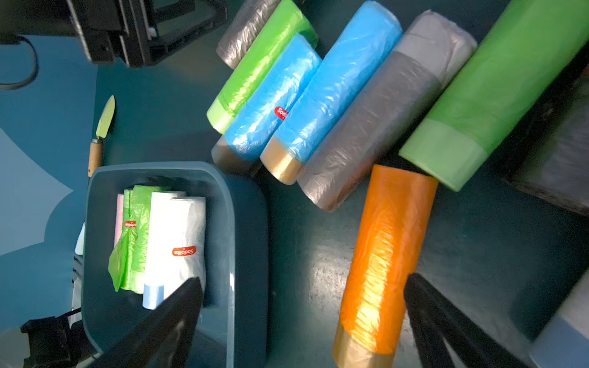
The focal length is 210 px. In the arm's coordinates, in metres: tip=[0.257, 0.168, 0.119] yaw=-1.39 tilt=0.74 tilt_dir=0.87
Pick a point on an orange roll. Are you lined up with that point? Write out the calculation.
Orange roll: at (385, 255)
Going straight down, the gripper lands at: (351, 253)
Offset right in the image ≈ 0.026 m
Offset up in the image ≈ 0.003 m
Image right, in the arm's axes = (cos(yaw), sin(yaw)) = (cos(-1.39), sin(-1.39)) = (0.180, -0.984)
Image up, in the arm's axes = (-sin(yaw), cos(yaw)) = (0.984, 0.180)
Move = offset right × image right + offset up × image up = 0.026 × (0.180, -0.984) + 0.003 × (0.984, 0.180) = (0.008, -0.025) m
Goal = tip + move = (0.257, 0.168) + (0.008, -0.025) = (0.265, 0.143) m
Distance to move = √(0.008² + (-0.025)²) = 0.026 m
Lined up (within 0.02 m)? 0.026 ≥ 0.02, so no
